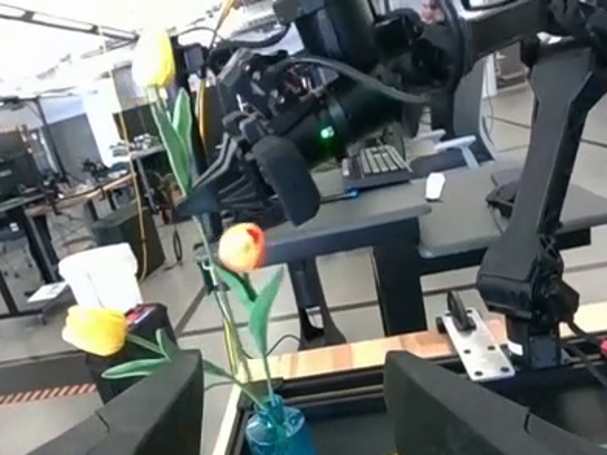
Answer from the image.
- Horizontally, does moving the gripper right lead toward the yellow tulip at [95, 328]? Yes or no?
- no
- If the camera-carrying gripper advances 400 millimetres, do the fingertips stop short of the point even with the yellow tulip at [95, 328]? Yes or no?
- no
